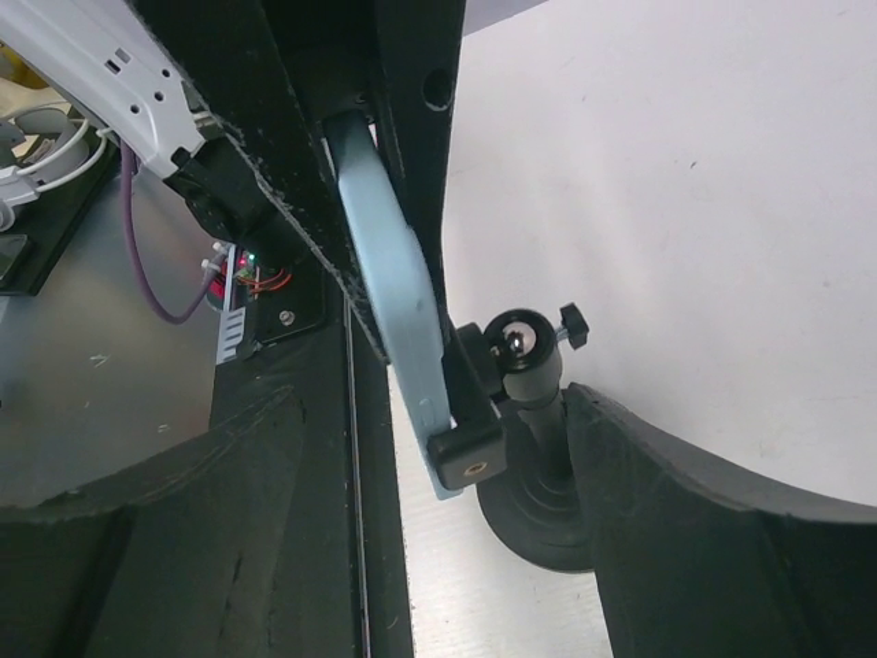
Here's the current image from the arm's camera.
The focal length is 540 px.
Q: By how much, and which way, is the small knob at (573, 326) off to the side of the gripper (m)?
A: 0.053 m right
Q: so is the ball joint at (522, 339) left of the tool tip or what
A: No
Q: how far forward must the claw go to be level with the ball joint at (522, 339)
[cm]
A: Roughly 4.4 cm
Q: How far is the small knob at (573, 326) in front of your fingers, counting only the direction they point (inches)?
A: Roughly 2.1 in
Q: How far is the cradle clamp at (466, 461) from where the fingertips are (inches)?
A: Roughly 1.1 in
